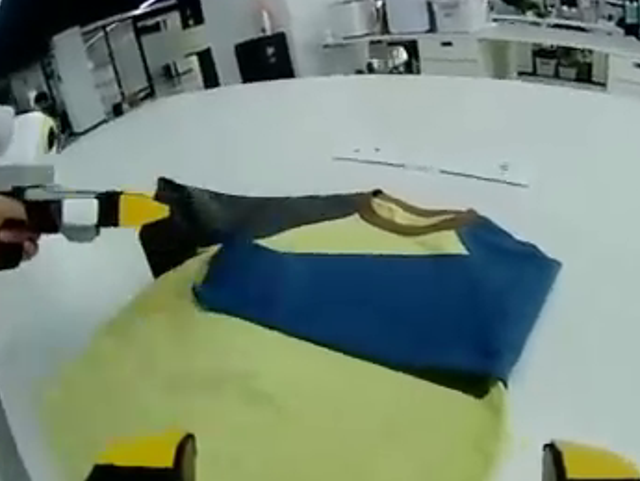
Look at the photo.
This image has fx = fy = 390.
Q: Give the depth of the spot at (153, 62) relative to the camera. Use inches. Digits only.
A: 217.2
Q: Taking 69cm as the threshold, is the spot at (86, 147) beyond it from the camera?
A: Yep.
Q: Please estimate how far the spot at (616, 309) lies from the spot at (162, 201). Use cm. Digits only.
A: 39.5
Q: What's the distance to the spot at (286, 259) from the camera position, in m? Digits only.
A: 0.389
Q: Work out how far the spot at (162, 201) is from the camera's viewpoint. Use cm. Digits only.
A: 32.2
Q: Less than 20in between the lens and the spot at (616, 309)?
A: Yep.
